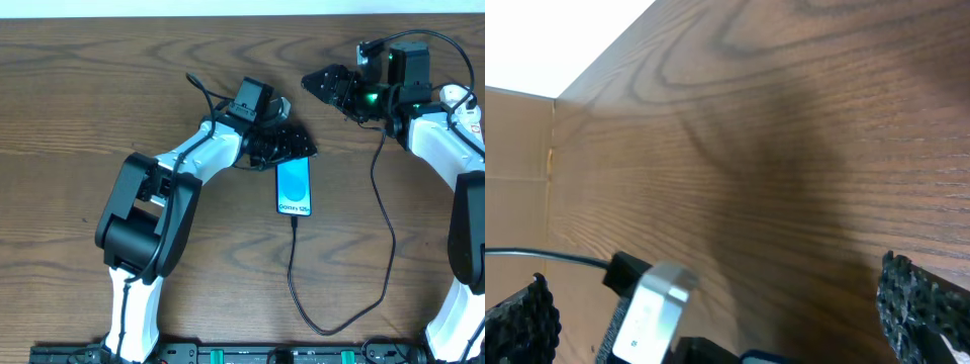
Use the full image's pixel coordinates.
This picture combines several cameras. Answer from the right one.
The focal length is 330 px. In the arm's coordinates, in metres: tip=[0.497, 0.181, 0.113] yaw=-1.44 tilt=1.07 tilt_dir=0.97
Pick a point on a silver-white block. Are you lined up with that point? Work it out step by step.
Silver-white block: at (650, 314)
Where the gripper would land if it went straight down: (897, 278)
Gap right in the picture ≈ -0.068 m
Gap up in the picture ≈ -0.017 m
Picture right, in the arm's axes = (cos(yaw), sin(yaw)) = (cos(-1.44), sin(-1.44)) = (0.130, -0.991)
Picture up, in the arm's axes = (-sin(yaw), cos(yaw)) = (0.991, 0.130)
Move = gap right * picture right + gap up * picture up = -0.068 * (0.130, -0.991) + (-0.017) * (0.991, 0.130) = (-0.026, 0.065) m
Goal = tip + move = (0.497, 0.181) + (-0.026, 0.065) = (0.471, 0.246) m
Length of the move = sqrt((-0.026)^2 + 0.065^2) = 0.070 m
Lined up (within 0.02 m)? 0.070 >= 0.02, so no
